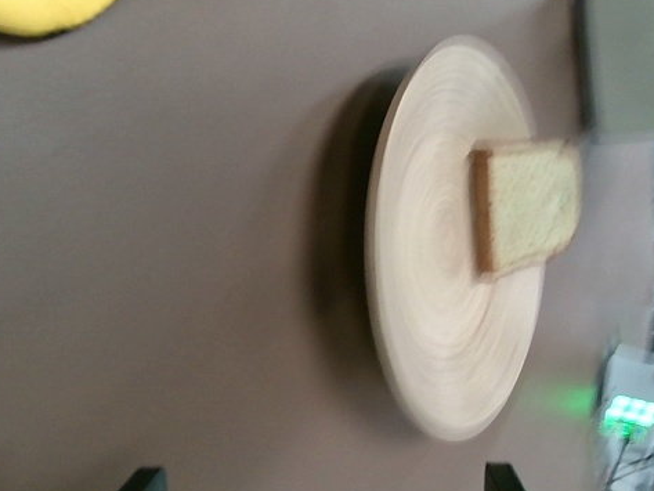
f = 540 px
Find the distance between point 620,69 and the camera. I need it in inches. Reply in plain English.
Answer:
That's 29.9 inches.
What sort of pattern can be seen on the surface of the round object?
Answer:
It has faint concentric rings running around its center.
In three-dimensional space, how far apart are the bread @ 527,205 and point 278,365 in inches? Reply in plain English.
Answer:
It comes to 11.7 inches.
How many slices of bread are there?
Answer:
Just one.
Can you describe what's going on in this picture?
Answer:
A slice of bread rests on a pale round plate on a plain brownish-grey surface, and the view appears turned sideways and a bit blurry. Part of something yellow shows in the top left corner, and a device with glowing green lights sits at the lower right. Two dark gripper tips poke in along the bottom edge.
